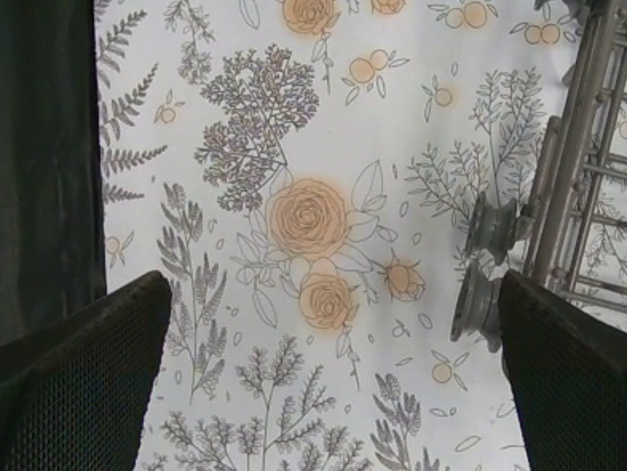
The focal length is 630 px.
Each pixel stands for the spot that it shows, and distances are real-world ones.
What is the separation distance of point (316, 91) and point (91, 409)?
0.755 ft

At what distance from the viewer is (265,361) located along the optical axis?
0.315 metres

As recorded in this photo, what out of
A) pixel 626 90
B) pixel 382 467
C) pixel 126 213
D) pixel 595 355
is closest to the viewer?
pixel 595 355

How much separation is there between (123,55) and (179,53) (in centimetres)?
3.1

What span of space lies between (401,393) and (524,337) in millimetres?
185

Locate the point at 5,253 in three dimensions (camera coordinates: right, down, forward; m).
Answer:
(-0.164, 0.009, 0.340)

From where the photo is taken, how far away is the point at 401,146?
302mm

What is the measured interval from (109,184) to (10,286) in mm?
77

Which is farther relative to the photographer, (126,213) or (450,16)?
(126,213)

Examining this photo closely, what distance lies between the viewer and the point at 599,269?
0.285 metres

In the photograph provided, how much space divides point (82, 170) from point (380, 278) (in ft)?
0.544

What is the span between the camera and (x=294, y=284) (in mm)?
312

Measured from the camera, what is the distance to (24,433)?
0.084 meters

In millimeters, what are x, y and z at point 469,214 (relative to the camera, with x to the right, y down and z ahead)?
(75, -10, 297)

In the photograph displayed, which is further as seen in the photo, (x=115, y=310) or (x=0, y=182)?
(x=0, y=182)

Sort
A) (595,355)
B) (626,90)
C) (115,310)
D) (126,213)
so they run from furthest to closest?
1. (126,213)
2. (626,90)
3. (115,310)
4. (595,355)

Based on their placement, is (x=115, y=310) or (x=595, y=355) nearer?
(x=595, y=355)

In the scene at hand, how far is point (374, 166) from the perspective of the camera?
0.305m

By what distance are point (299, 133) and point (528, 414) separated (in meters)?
0.212

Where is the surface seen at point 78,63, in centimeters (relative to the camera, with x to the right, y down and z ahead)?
(-12.4, -9.2, 33.2)

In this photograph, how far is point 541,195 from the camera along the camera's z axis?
0.272m

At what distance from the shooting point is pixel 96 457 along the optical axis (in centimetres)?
10.8

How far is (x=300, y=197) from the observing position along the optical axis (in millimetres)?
311
